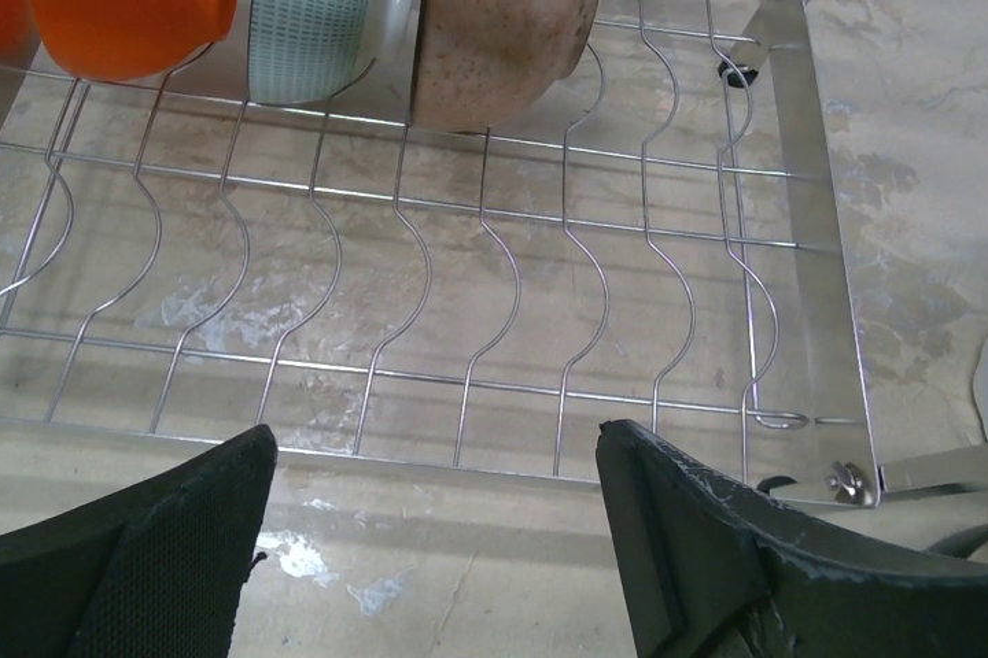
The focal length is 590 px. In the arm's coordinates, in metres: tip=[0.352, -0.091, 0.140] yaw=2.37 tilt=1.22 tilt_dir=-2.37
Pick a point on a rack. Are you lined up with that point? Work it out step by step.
Rack: pixel (393, 288)
Where the gripper would land if it went straight down: (433, 496)
Gap right in the image ≈ -0.023 m
Gap up in the image ≈ 0.101 m
Image right, in the arm's axes = (cos(yaw), sin(yaw)) = (cos(2.37), sin(2.37)) = (-0.717, 0.697)
Image up, in the arm's axes = (-sin(yaw), cos(yaw)) = (-0.697, -0.717)
Move = gap right * image right + gap up * image up = -0.023 * (-0.717, 0.697) + 0.101 * (-0.697, -0.717) = (-0.054, -0.088) m
Goal = tip + move = (0.352, -0.091) + (-0.054, -0.088) = (0.298, -0.179) m
Distance to move = sqrt((-0.054)^2 + (-0.088)^2) = 0.103 m
Lined up (within 0.02 m)? 0.103 >= 0.02, so no
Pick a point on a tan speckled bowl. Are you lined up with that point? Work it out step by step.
Tan speckled bowl: pixel (502, 47)
Where the gripper would land if it went straight down: (433, 496)
Gap right in the image ≈ 0.017 m
Gap up in the image ≈ 0.140 m
Image right, in the arm's axes = (cos(yaw), sin(yaw)) = (cos(2.37), sin(2.37)) = (-0.717, 0.697)
Image up, in the arm's axes = (-sin(yaw), cos(yaw)) = (-0.697, -0.717)
Move = gap right * image right + gap up * image up = 0.017 * (-0.717, 0.697) + 0.140 * (-0.697, -0.717) = (-0.110, -0.089) m
Goal = tip + move = (0.352, -0.091) + (-0.110, -0.089) = (0.242, -0.180) m
Distance to move = sqrt((-0.110)^2 + (-0.089)^2) = 0.141 m
Lined up (within 0.02 m)? 0.141 >= 0.02, so no
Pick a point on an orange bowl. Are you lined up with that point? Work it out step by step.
Orange bowl: pixel (114, 40)
Where the gripper would land if it went straight down: (433, 496)
Gap right in the image ≈ -0.136 m
Gap up in the image ≈ 0.166 m
Image right, in the arm's axes = (cos(yaw), sin(yaw)) = (cos(2.37), sin(2.37)) = (-0.717, 0.697)
Image up, in the arm's axes = (-sin(yaw), cos(yaw)) = (-0.697, -0.717)
Move = gap right * image right + gap up * image up = -0.136 * (-0.717, 0.697) + 0.166 * (-0.697, -0.717) = (-0.018, -0.214) m
Goal = tip + move = (0.352, -0.091) + (-0.018, -0.214) = (0.334, -0.305) m
Distance to move = sqrt((-0.018)^2 + (-0.214)^2) = 0.215 m
Lined up (within 0.02 m)? 0.215 >= 0.02, so no
